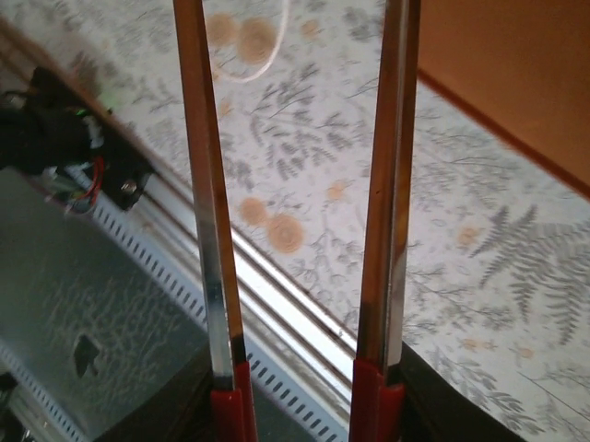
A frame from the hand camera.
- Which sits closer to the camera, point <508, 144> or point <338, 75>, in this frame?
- point <508, 144>
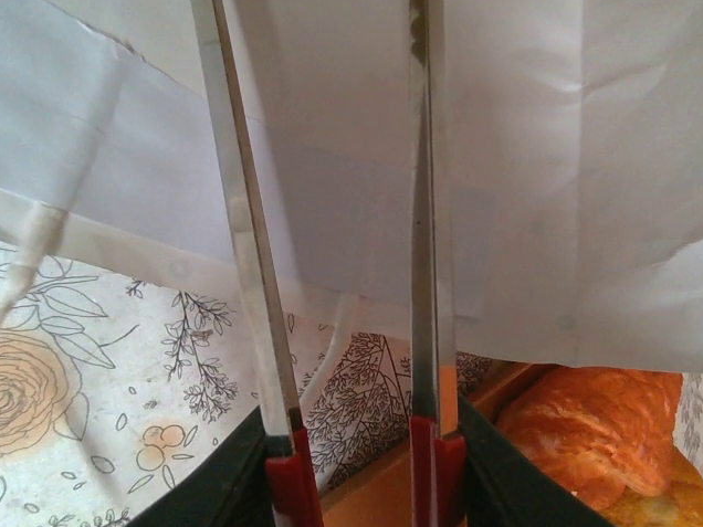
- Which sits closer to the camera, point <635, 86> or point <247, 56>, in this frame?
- point <247, 56>
